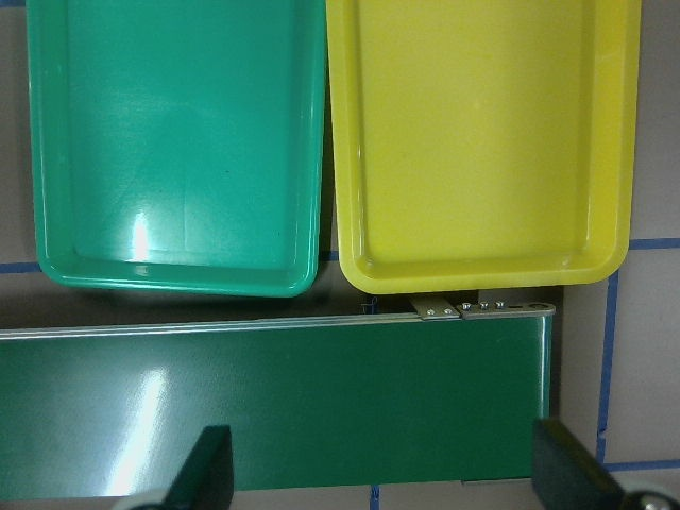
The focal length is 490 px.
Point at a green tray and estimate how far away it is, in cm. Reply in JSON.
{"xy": [177, 111], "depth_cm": 44.5}
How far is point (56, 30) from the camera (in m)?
0.425
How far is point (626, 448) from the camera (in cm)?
51.8
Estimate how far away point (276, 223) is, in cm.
46.5
